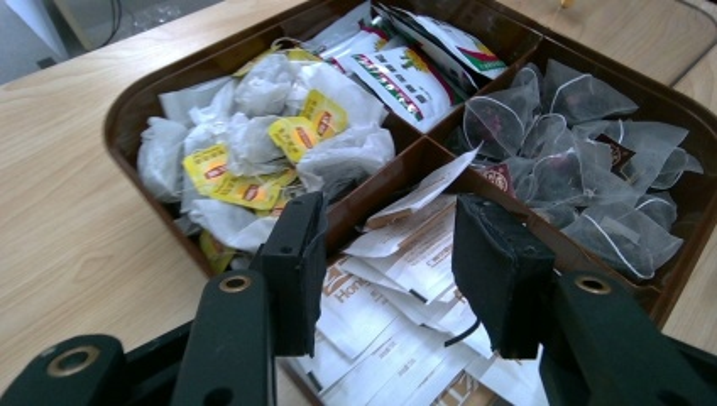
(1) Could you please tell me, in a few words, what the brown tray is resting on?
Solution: A light wooden table
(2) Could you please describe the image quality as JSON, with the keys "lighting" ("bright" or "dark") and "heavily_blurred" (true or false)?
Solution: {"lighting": "bright", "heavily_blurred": false}
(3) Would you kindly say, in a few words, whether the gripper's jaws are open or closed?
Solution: Open
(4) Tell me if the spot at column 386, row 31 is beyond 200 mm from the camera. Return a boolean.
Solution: True
